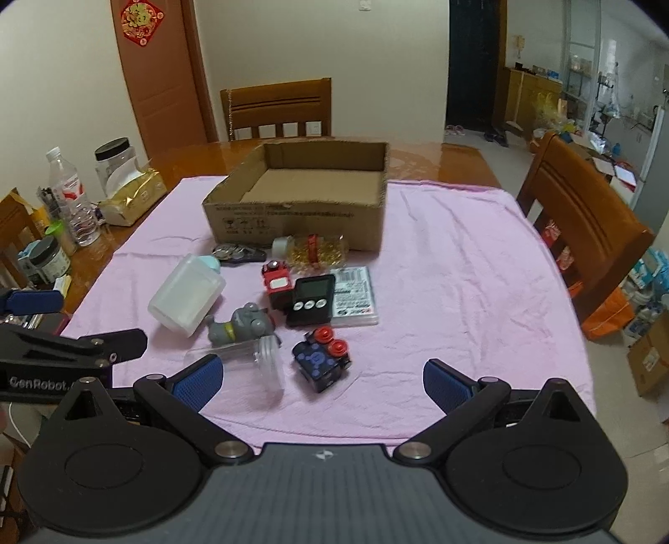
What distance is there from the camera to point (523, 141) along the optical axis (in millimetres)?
2753

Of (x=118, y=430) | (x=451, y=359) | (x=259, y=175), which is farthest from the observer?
(x=259, y=175)

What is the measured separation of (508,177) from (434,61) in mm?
1151

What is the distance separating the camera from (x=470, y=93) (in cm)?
294.0

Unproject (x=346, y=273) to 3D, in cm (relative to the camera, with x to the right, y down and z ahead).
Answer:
(2.6, -1.8, 38.3)

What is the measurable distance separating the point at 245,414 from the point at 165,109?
2.070m

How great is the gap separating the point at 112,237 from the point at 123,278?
168 millimetres

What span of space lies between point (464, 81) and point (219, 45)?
282.3 centimetres

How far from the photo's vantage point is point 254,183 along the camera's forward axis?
0.546m

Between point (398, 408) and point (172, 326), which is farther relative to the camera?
point (172, 326)

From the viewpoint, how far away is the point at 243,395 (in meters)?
0.286

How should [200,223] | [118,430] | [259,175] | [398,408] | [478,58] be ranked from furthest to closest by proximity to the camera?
1. [478,58]
2. [259,175]
3. [200,223]
4. [398,408]
5. [118,430]

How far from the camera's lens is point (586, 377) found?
249mm

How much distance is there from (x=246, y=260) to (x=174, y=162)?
1.778 ft

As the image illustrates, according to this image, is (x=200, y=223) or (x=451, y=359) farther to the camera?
(x=200, y=223)

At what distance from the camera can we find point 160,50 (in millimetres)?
1320

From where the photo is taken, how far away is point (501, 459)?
1.88 inches

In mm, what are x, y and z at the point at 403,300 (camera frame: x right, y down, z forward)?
(92, 15, 357)

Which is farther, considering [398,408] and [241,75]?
[241,75]

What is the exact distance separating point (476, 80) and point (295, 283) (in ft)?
12.937

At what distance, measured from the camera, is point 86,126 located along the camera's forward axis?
0.979 meters

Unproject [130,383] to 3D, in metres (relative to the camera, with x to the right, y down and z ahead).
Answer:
(-0.223, 0.110, 0.294)

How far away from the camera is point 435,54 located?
60.19 inches
